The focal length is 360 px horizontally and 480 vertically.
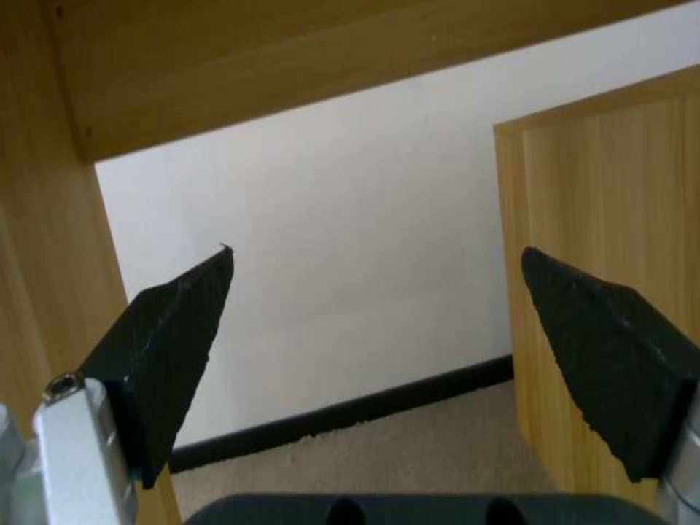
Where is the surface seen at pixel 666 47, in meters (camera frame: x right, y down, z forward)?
(0.743, -0.380, 0.832)

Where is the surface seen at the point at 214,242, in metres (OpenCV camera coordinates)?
(-0.327, -0.035, 0.843)

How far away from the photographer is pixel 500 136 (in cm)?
66.1

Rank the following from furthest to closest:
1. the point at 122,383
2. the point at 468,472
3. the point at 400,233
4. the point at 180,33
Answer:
1. the point at 400,233
2. the point at 468,472
3. the point at 180,33
4. the point at 122,383

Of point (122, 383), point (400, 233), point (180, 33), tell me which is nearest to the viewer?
point (122, 383)

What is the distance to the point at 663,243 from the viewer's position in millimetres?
358

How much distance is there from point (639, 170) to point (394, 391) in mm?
674

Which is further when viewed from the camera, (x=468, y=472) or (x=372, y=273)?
(x=372, y=273)

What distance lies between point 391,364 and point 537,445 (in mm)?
356

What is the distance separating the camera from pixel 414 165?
84.5cm

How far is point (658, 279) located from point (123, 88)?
0.687 m

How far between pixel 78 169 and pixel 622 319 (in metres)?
0.627

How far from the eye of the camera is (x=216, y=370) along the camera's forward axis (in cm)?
89.7

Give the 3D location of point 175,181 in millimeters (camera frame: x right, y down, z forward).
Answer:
(-409, -139, 819)

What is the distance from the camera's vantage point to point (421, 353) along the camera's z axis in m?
0.922

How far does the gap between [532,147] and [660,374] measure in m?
0.561

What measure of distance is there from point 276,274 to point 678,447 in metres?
0.835

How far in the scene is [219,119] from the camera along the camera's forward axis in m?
0.513

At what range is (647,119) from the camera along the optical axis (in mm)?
353

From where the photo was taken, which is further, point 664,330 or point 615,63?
point 615,63

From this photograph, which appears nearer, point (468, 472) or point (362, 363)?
point (468, 472)

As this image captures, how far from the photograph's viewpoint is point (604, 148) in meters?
0.416

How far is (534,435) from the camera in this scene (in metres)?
0.699
